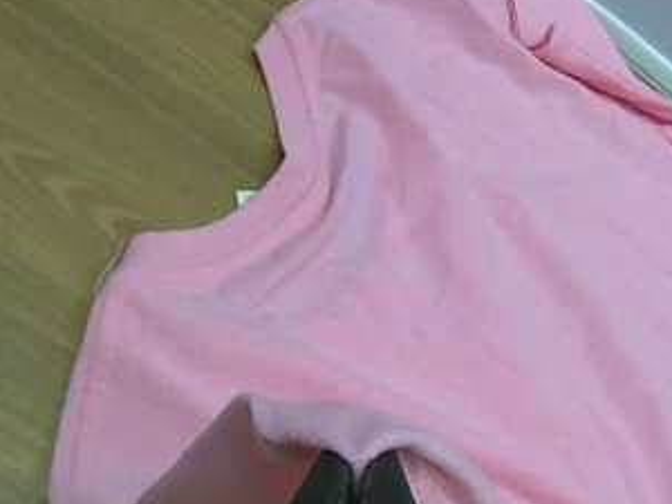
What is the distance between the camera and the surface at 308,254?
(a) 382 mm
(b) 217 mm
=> (a) 382 mm
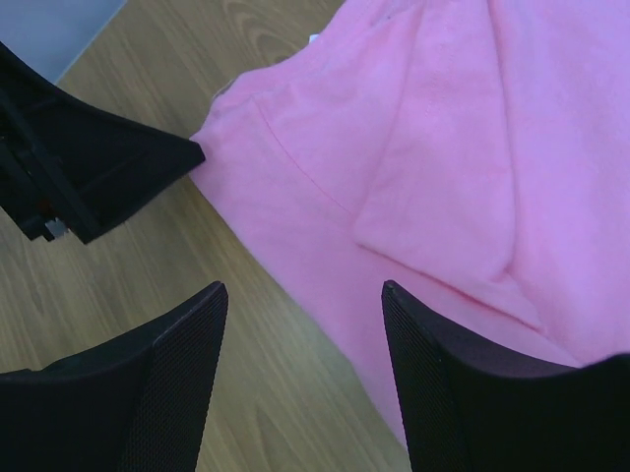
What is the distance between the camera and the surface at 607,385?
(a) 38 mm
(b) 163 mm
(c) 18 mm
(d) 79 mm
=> (a) 38 mm
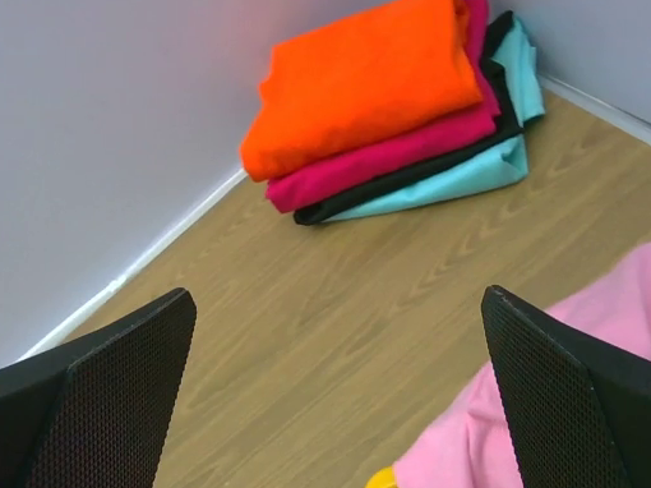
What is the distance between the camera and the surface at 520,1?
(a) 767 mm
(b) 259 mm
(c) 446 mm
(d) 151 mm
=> (c) 446 mm
